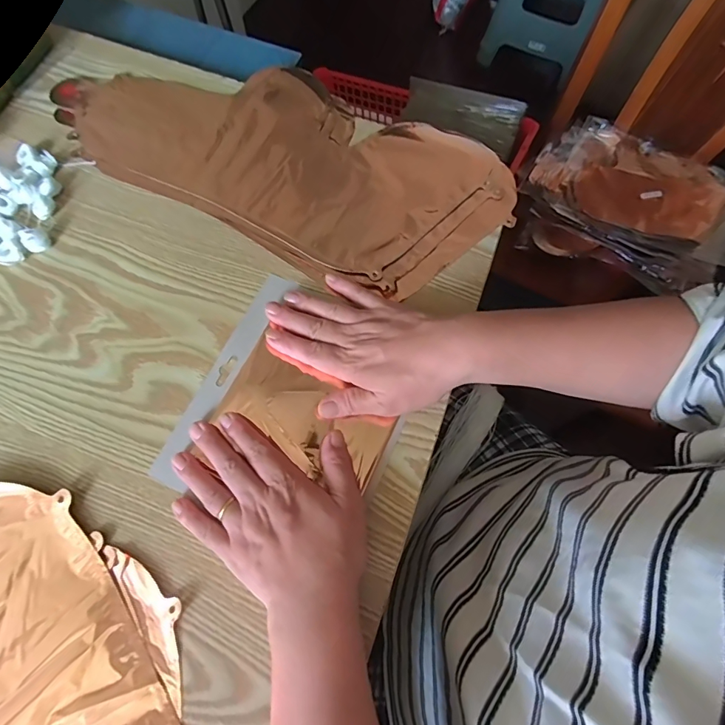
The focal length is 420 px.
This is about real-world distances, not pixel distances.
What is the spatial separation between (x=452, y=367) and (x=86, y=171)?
1.334 ft

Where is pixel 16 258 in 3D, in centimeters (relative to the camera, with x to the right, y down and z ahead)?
(-31.3, -9.5, 37.7)

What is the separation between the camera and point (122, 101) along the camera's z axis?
439 millimetres

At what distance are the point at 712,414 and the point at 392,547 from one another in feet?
0.802

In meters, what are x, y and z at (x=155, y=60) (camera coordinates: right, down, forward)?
(-0.233, -0.340, 0.459)

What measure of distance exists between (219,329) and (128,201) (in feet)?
0.558

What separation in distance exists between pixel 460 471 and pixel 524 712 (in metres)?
0.284

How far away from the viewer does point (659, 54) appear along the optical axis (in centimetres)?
64.2

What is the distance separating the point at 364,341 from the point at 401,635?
302 mm

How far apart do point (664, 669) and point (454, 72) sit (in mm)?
2202

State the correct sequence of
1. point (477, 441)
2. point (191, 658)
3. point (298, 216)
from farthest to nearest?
point (477, 441)
point (298, 216)
point (191, 658)

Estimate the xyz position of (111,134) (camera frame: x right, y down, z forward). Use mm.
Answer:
(-258, -236, 424)

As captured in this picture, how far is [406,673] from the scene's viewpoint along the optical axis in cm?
39.8

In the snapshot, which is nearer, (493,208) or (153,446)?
(153,446)

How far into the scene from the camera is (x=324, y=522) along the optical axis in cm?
27.9

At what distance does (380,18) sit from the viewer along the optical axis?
1.768 m

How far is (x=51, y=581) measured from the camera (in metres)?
0.301

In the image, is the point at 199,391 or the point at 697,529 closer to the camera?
the point at 697,529

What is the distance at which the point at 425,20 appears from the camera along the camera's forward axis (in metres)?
1.693

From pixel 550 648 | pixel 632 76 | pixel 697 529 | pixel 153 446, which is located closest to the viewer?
pixel 697 529

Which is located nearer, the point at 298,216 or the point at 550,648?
the point at 550,648

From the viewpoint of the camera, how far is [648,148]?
720mm

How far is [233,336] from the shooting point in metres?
0.360
